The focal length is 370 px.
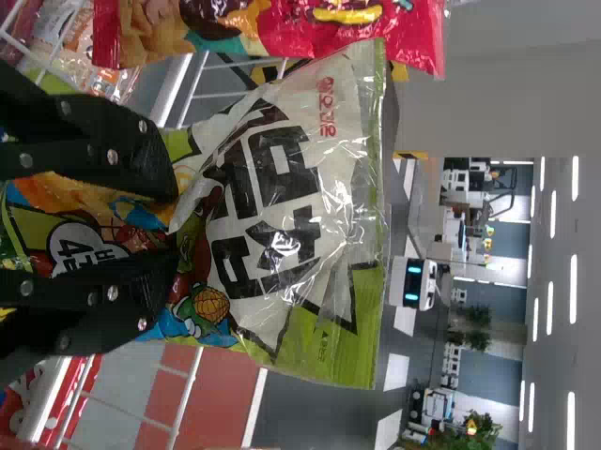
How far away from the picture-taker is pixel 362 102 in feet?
0.55

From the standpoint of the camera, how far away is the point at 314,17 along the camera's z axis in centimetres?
22.4

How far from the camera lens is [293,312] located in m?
0.16

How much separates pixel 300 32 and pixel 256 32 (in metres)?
0.03

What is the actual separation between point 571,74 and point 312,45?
1.71m

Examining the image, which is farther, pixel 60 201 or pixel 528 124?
pixel 528 124

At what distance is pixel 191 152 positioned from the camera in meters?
0.18

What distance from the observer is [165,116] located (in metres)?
0.29

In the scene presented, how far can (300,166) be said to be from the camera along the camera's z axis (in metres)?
0.16

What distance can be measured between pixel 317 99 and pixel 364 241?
0.07 m

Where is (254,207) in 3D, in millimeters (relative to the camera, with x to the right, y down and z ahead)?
(-21, -6, 155)

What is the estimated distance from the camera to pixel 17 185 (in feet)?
0.55

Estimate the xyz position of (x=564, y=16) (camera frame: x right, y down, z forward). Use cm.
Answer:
(94.5, -75.4, 133.5)

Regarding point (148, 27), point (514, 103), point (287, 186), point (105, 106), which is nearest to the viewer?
point (105, 106)

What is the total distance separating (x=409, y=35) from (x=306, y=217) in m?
0.15

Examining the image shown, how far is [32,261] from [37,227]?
0.02 meters

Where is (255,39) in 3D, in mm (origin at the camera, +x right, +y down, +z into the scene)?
(-30, -114, 229)

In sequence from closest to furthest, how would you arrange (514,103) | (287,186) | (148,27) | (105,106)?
(105,106) → (287,186) → (148,27) → (514,103)

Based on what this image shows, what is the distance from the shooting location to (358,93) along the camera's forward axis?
168 millimetres

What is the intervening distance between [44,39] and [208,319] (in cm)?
31.3

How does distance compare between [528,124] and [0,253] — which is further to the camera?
[528,124]

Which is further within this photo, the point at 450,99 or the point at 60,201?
the point at 450,99

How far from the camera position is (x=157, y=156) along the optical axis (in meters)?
0.15
